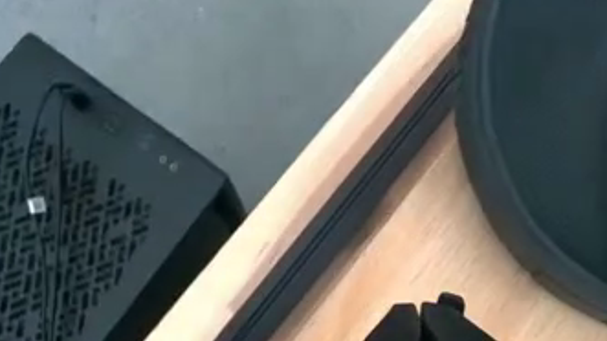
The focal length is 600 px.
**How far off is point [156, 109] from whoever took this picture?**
1.153 m

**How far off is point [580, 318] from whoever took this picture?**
0.149 m

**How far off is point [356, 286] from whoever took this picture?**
0.150 m

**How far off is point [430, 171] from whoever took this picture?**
0.157 m

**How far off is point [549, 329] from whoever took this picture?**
0.148 m

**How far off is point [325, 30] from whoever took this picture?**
1.175 m

